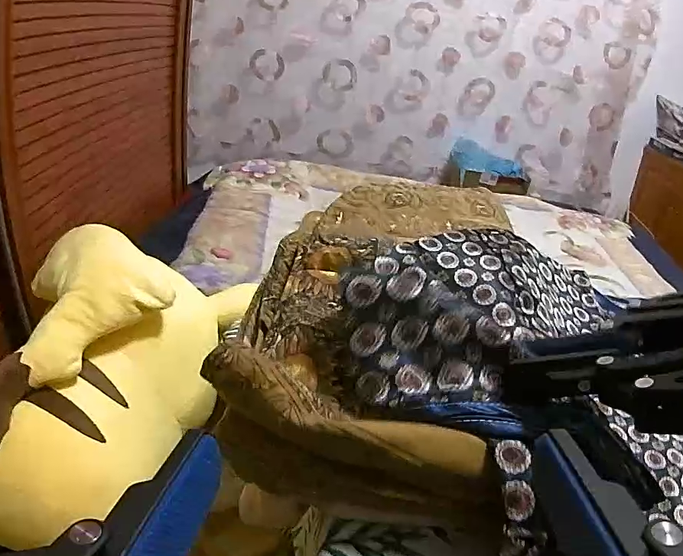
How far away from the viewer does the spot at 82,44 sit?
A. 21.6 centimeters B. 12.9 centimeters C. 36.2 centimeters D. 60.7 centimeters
D
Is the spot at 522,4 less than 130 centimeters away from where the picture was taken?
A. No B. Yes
A
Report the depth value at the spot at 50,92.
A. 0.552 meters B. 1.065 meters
A
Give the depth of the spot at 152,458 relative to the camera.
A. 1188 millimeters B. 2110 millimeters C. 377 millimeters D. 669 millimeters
C
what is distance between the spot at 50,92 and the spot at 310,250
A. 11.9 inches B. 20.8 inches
B
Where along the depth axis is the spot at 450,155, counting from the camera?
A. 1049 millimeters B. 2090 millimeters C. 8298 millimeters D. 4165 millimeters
B
